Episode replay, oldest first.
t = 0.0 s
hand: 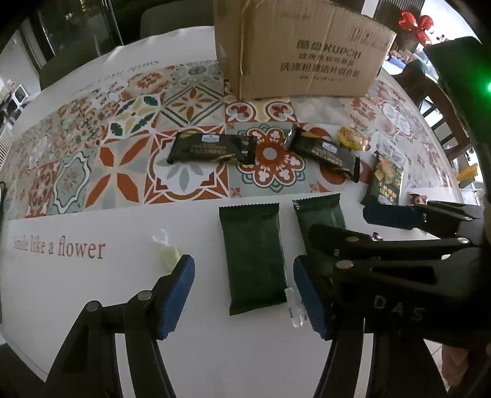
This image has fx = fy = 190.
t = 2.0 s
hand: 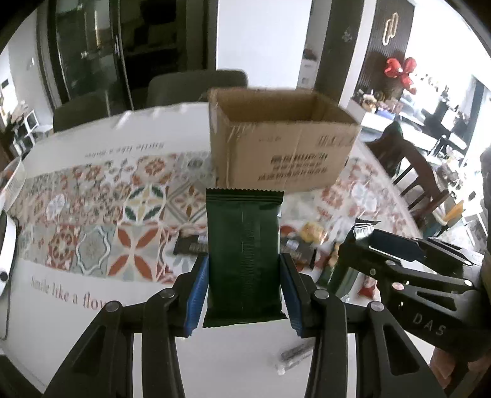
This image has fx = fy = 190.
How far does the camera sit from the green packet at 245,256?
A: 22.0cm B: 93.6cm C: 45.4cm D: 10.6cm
D
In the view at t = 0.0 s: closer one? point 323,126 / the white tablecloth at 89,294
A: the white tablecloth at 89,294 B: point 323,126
A
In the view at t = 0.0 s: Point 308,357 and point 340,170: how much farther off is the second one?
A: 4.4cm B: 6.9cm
B
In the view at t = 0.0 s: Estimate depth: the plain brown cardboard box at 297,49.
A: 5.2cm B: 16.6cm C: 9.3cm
B
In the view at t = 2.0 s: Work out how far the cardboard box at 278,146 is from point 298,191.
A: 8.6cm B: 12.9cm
B
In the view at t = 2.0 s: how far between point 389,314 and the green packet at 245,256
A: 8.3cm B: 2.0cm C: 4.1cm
A
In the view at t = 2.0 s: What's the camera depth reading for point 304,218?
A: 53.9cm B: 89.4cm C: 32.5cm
C
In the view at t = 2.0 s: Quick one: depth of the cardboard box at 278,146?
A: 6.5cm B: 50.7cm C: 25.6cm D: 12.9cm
C
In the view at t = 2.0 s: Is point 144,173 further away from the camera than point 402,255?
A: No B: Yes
B
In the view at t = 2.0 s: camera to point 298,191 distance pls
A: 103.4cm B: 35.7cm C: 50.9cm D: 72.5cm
B
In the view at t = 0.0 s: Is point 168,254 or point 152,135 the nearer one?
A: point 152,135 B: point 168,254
B
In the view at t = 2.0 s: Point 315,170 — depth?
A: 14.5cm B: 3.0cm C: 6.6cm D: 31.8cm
D
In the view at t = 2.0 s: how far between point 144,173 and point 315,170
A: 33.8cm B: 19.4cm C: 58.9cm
A
